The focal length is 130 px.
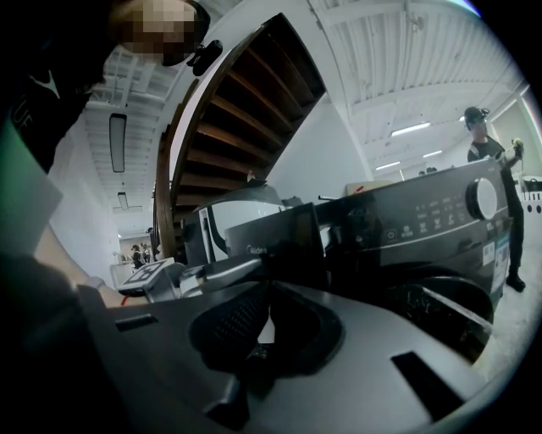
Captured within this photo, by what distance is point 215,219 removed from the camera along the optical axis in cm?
61.2

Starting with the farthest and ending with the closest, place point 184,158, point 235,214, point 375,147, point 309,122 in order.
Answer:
point 375,147
point 309,122
point 184,158
point 235,214

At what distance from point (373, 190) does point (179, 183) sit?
57.81 inches

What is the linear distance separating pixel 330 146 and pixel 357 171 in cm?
49.1

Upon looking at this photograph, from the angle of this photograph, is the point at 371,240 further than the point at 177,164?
No

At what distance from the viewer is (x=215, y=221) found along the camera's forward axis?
24.09 inches

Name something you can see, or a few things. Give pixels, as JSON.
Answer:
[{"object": "wooden staircase", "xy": [246, 94]}, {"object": "round dial", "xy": [483, 199]}]

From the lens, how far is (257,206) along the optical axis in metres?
0.61

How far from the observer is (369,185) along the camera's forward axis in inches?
49.23

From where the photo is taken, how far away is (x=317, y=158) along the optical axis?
1587 millimetres

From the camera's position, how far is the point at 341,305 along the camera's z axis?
0.06m

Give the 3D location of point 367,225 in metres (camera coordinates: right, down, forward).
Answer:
(0.151, 0.012, 0.174)

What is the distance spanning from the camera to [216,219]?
0.61 meters

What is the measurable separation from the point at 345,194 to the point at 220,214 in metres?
1.46

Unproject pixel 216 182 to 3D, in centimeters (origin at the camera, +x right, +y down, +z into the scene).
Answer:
(-68.1, -43.7, 147.0)

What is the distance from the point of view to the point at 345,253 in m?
0.20

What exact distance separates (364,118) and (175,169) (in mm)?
3478

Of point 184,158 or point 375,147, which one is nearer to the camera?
point 184,158
